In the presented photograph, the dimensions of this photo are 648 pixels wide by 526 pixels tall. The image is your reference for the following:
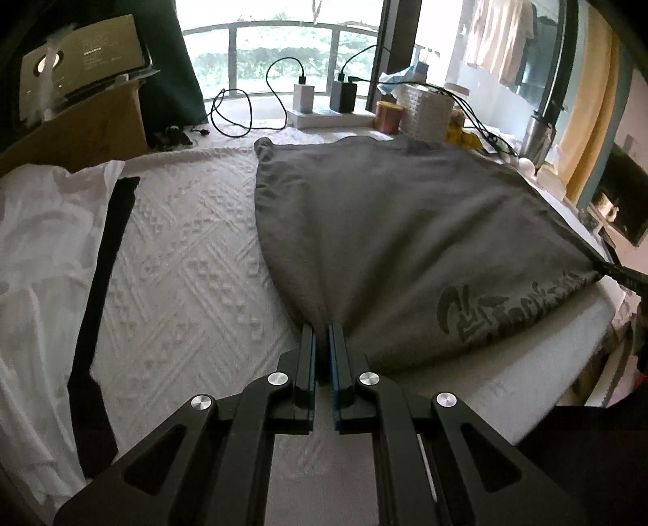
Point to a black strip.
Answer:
[99,297]

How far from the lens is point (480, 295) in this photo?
0.166m

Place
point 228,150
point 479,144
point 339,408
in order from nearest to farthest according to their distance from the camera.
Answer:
1. point 339,408
2. point 228,150
3. point 479,144

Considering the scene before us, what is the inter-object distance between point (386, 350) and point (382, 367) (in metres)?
0.010

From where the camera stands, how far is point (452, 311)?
15.1 centimetres

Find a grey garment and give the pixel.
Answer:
(397, 243)

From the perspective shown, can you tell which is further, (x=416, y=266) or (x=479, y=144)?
(x=479, y=144)

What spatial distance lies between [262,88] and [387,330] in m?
1.983

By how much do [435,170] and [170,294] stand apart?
0.338 meters

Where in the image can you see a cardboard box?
(81, 121)

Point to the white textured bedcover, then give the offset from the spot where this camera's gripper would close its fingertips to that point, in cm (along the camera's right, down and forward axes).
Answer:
[182,259], offset (-11.2, -3.9, 5.2)

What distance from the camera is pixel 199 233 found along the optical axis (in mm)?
204

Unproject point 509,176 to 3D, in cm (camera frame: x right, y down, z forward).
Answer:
(33.7, -15.7, 32.9)

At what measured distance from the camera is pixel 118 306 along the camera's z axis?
143 mm

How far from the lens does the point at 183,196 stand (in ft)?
0.783

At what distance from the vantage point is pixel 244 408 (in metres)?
0.062

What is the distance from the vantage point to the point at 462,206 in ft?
0.804

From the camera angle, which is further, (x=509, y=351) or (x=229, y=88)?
(x=229, y=88)

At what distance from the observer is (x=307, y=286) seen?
0.511ft

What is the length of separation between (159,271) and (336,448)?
179 mm

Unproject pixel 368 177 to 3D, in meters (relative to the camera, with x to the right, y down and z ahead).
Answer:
(0.052, -0.093, 0.252)
